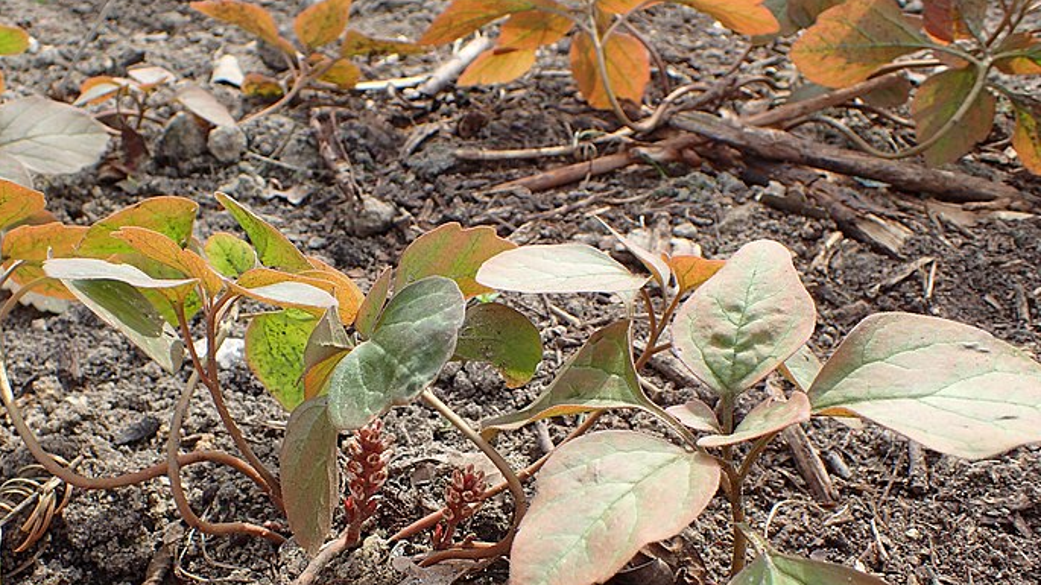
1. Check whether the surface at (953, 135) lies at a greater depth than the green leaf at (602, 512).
Yes
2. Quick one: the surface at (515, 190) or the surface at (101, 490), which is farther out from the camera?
surface at (515, 190)
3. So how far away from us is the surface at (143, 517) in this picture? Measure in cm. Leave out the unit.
46.9
